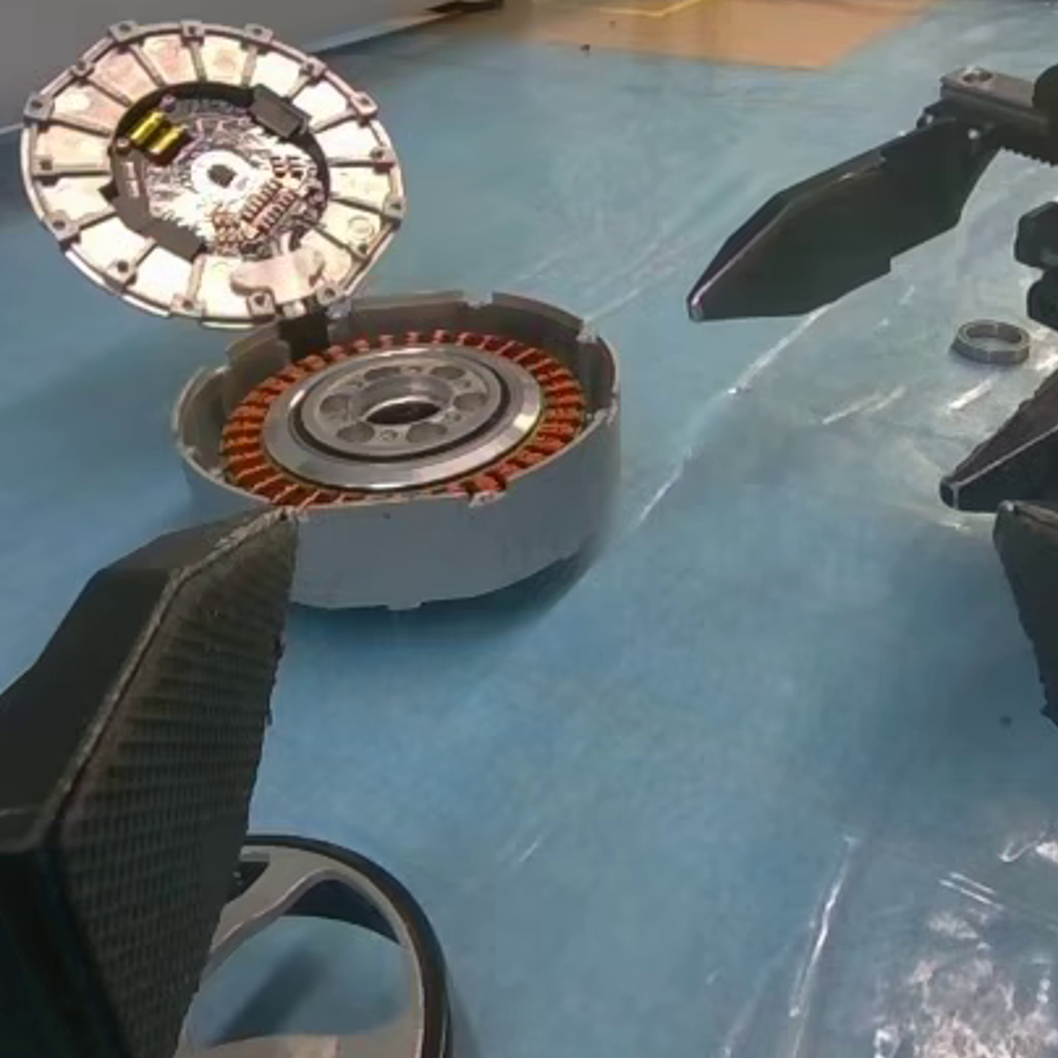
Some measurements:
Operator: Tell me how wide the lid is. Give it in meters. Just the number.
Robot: 0.09
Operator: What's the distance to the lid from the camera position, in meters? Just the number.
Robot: 0.26
